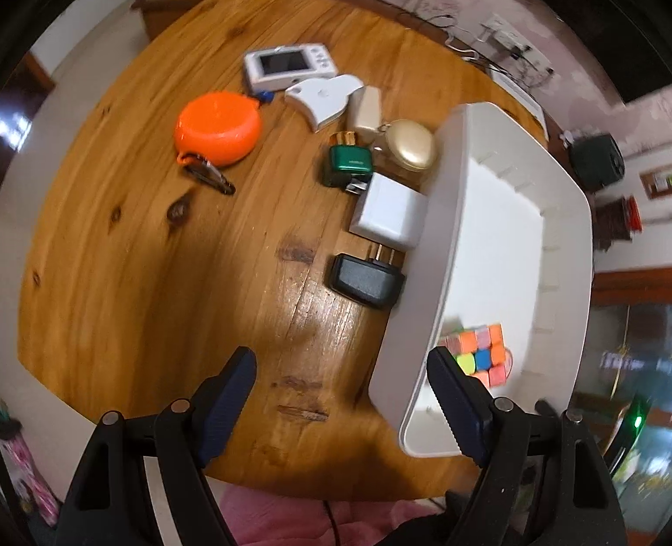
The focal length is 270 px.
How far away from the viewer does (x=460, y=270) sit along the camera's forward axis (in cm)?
26.5

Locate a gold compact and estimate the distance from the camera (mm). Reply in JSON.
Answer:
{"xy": [412, 144], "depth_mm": 212}

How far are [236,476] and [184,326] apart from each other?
15.5cm

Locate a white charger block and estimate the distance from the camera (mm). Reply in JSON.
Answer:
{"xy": [388, 213], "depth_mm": 216}

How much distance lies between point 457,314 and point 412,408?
14.5 cm

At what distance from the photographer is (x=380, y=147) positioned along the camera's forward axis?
0.730ft

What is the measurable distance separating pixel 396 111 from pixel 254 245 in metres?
0.219

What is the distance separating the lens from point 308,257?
0.228 meters

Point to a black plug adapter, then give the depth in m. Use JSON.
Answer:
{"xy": [366, 282], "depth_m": 0.216}

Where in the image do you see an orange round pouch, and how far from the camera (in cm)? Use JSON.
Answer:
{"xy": [215, 127], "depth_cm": 17.2}

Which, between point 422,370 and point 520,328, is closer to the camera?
point 422,370

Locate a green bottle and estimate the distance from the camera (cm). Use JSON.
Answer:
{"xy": [348, 162], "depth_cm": 20.4}

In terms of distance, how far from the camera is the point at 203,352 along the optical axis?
0.656ft

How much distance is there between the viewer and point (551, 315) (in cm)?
26.7

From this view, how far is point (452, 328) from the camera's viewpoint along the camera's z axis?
257 mm

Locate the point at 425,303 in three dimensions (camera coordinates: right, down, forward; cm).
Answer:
(6.1, 2.1, 17.7)

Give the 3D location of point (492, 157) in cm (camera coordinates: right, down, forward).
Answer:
(18.8, -14.1, 26.2)

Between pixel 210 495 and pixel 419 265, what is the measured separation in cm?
19.6

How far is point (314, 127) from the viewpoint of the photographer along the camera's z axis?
0.232 metres

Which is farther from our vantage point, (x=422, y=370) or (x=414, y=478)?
(x=414, y=478)

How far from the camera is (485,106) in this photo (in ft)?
0.656

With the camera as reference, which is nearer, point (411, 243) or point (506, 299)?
point (411, 243)

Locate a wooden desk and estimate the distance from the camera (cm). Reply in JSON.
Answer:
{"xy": [133, 231], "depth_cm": 19.1}
